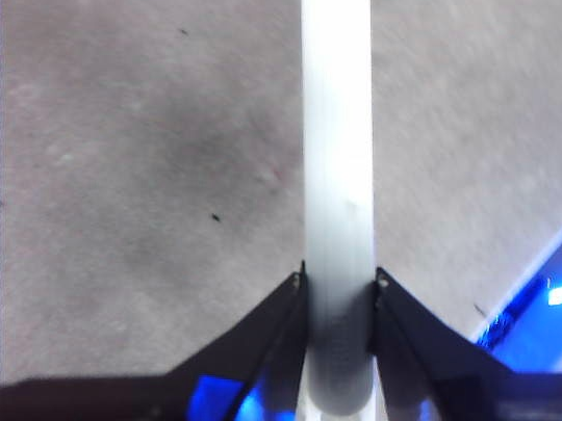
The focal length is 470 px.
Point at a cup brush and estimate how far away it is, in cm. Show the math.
Location: (337, 147)
Opposite edges: (304, 188), (372, 187)
Size in the image = sqrt((372 - 304)^2 + (188 - 187)^2) = 68 px
Real size: about 1.7 cm
Depth = focal length * real size / size in the image = 470 * 1.7 / 68 = 11.8 cm
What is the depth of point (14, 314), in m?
0.259
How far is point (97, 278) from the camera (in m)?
0.264
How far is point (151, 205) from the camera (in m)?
0.273
